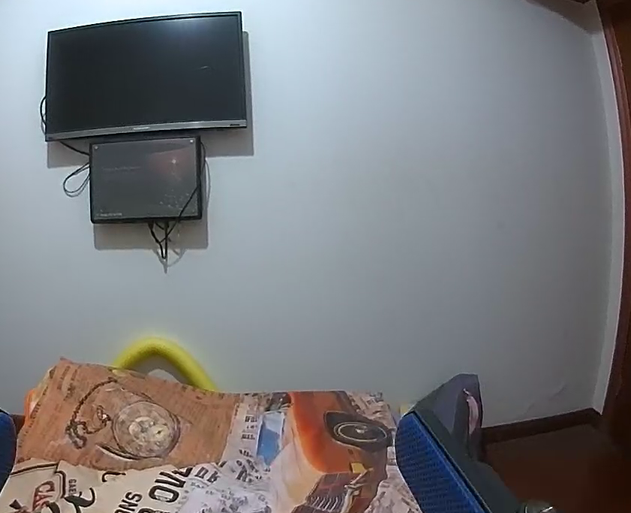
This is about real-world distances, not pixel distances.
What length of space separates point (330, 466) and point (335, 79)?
1.343m

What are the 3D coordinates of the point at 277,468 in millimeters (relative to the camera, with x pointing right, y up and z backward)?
(-54, -368, -752)

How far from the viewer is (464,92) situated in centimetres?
173.6

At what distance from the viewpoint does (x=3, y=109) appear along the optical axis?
4.699 ft

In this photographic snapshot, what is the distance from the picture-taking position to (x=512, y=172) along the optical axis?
1.798m

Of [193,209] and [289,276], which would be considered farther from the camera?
[289,276]

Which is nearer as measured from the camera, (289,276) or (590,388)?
(289,276)

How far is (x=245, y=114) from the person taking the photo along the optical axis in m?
1.533

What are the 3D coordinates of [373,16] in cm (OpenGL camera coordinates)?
(27.3, 93.0, -165.1)

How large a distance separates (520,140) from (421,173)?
20.28 inches

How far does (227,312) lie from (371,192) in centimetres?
68.5

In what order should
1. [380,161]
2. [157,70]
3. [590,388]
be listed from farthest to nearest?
[590,388]
[380,161]
[157,70]

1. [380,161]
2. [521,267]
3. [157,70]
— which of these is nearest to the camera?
[157,70]

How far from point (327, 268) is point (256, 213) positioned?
321mm

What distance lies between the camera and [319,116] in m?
1.643

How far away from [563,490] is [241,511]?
1.563 meters

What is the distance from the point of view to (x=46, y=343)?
1.529m

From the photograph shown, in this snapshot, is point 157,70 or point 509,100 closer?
point 157,70

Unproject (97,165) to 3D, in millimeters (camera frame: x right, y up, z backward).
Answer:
(-733, 325, -1448)

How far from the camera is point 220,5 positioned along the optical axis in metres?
1.549

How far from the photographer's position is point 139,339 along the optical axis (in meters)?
1.592

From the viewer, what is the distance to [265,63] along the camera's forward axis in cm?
159.5

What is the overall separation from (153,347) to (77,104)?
36.51 inches
